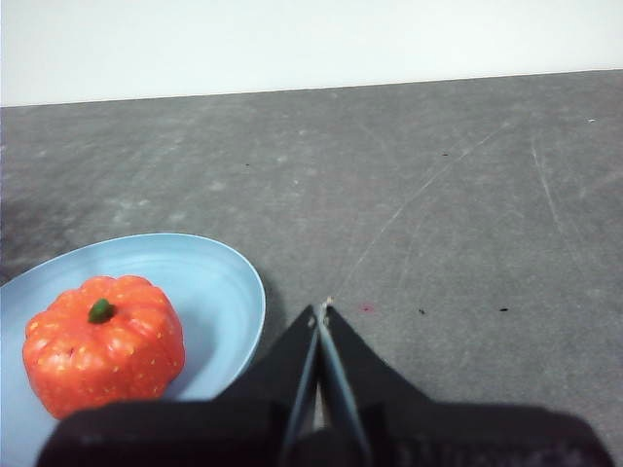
the surface at column 261, row 27 distance from viewpoint ... 69.4 cm
the surface at column 327, row 104 z-depth ... 66.2 cm
the surface at column 264, row 130 to the surface at column 371, row 157 dist ... 17.0 cm
camera depth of the surface at column 371, row 157 ... 49.7 cm
distance between the surface at column 370, row 422 and the surface at column 261, row 27 ... 72.5 cm
which nearer the surface at column 156, row 127 vs the surface at column 370, row 422 ... The surface at column 370, row 422
